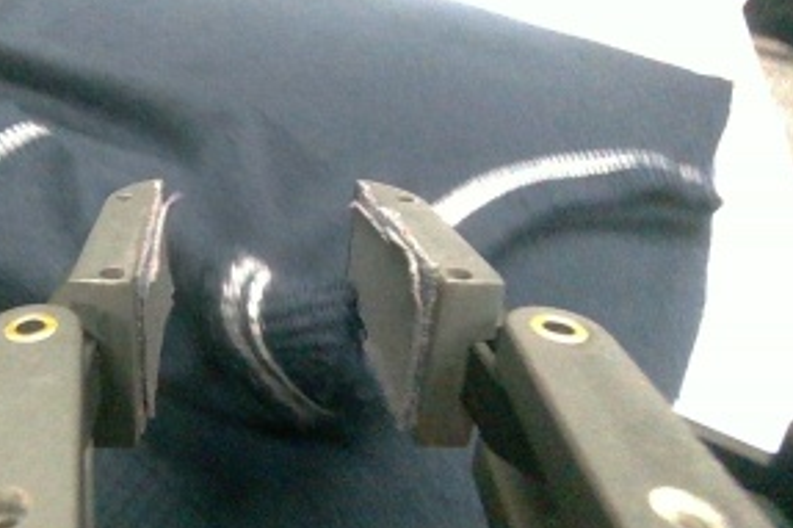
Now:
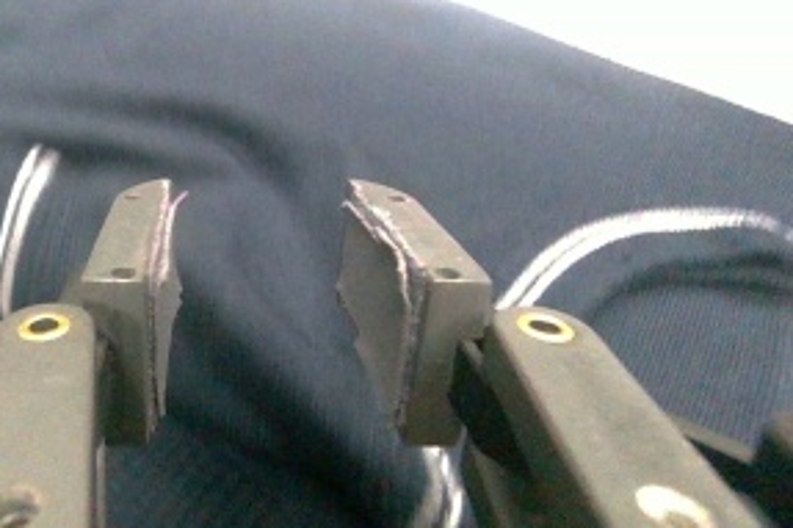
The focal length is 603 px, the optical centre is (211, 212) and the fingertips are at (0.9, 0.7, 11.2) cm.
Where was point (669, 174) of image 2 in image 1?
[568, 123]
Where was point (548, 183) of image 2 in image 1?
[445, 137]
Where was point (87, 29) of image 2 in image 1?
out of view
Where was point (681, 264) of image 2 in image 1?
[577, 205]
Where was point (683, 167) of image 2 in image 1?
[581, 114]
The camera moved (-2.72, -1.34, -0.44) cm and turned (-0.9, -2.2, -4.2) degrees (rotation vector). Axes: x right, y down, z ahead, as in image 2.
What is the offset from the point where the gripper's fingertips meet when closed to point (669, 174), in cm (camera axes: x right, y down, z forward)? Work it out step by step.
In image 1: (568, 123)
Lens distortion: small
With the camera's turn undone = (568, 123) rotated by (0.9, 2.2, 4.2) degrees = (607, 139)
Disparity in x = 607 - 669 = -62 px
Pixels from centre = 607 - 211 = 396 px
Depth = (focal length * move right - pixels from centre * move ahead) / disparity = (603 * (-2.72) - 396 * (-0.44)) / (-62) = (-1640.16 - (-174.24)) / (-62) = -1465.92 / (-62) = 23.6 cm
Right of the camera: about 18.1 cm
Down from the camera: about -1.5 cm
Offset = (right, down, depth) - fingertips = (18.1, -1.5, 23.6) - (0.9, 0.7, 11.2) = (17.2, -2.2, 12.4) cm
Between the fingers? no
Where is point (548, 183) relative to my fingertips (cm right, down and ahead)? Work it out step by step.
In image 1: (445, 137)
Lens distortion: small
With the camera's turn undone = (445, 137) rotated by (0.9, 2.2, 4.2) degrees = (478, 145)
Disparity in x = 478 - 548 = -70 px
Pixels from centre = 478 - 211 = 267 px
Depth = (focal length * move right - pixels from centre * move ahead) / disparity = (603 * (-2.72) - 267 * (-0.44)) / (-70) = (-1640.16 - (-117.48)) / (-70) = -1522.68 / (-70) = 21.8 cm
Right of the camera = (x - centre x) * depth / focal length = (548 - 211) * 21.8 / 603 = 12.2 cm
Down from the camera = (y - centre y) * depth / focal length = (183 - 212) * 21.8 / 603 = -1.0 cm
Offset = (right, down, depth) - fingertips = (12.2, -1.0, 21.8) - (0.9, 0.7, 11.2) = (11.3, -1.7, 10.6) cm
Between the fingers? no
